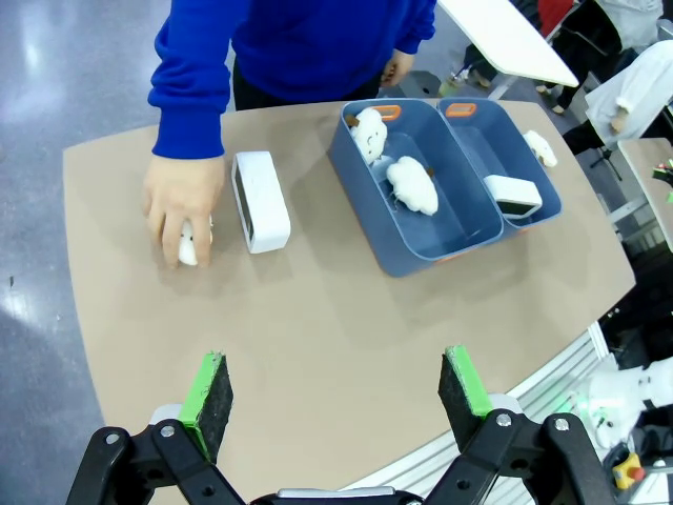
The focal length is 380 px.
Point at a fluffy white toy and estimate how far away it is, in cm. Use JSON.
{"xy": [414, 189], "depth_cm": 58.9}
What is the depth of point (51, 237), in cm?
119.6
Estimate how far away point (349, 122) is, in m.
0.591
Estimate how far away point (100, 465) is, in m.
0.074
